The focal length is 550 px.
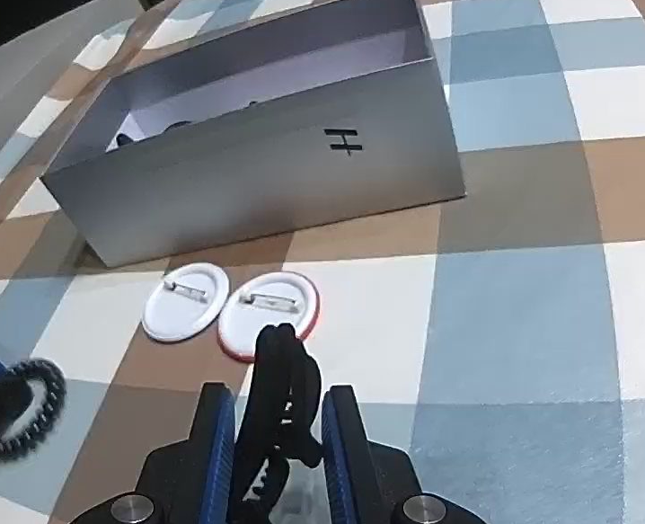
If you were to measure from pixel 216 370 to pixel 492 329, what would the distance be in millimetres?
101

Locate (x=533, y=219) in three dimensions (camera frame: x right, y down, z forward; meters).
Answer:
(0.081, -0.016, 0.202)

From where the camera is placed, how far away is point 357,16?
10.29 inches

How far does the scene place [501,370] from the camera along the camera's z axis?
164 mm

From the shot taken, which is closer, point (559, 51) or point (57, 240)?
point (559, 51)

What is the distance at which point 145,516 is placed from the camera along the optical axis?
74mm

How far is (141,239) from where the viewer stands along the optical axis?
9.99 inches

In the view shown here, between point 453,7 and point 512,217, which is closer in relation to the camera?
point 512,217

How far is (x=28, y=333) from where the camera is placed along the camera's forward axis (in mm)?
259

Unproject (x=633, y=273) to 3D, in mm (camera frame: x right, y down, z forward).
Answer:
(108, 4, 170)

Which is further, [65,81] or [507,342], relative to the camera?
[65,81]

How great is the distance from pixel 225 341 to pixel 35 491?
0.100 m

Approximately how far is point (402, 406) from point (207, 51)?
0.213 metres

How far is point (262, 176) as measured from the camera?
223 mm

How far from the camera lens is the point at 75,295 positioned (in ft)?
0.875

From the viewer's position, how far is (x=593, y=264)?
179mm

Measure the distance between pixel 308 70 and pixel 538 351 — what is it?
0.637 ft

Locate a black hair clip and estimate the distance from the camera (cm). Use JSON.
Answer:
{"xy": [279, 417], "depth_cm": 12.3}
